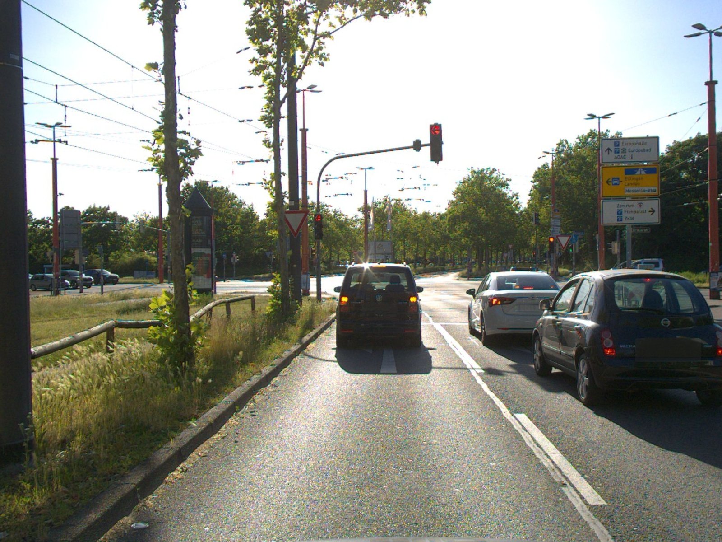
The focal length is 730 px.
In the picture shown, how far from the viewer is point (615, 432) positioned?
7.04 metres

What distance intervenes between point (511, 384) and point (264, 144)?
35.2 ft

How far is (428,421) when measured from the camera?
741 centimetres

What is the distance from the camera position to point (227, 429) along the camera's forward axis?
7.07 meters

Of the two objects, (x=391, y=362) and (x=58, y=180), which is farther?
(x=58, y=180)

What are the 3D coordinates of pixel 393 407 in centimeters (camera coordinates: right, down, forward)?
(36, 145, 815)

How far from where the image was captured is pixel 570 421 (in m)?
7.37

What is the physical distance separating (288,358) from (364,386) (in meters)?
2.44

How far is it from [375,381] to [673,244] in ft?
248

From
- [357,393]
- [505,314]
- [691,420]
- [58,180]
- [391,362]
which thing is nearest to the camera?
[691,420]

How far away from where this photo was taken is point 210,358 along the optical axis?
10.6m

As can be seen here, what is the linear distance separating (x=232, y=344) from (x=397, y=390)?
357 centimetres

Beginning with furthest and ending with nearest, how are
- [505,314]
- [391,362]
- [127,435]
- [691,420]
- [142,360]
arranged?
[505,314], [391,362], [142,360], [691,420], [127,435]

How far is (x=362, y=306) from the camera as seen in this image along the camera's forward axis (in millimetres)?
14079

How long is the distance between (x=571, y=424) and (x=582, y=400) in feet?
4.73

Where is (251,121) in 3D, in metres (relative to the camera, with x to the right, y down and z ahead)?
(-3.15, -4.11, 21.15)

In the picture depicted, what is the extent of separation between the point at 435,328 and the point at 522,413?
37.0 feet

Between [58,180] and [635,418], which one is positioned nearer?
[635,418]

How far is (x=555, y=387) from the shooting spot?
9594 millimetres

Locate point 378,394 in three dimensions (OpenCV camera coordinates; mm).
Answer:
(222, 1462, 9068)

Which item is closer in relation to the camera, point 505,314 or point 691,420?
point 691,420

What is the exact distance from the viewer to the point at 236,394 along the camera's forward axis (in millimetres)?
8244

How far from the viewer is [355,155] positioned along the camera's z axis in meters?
23.9
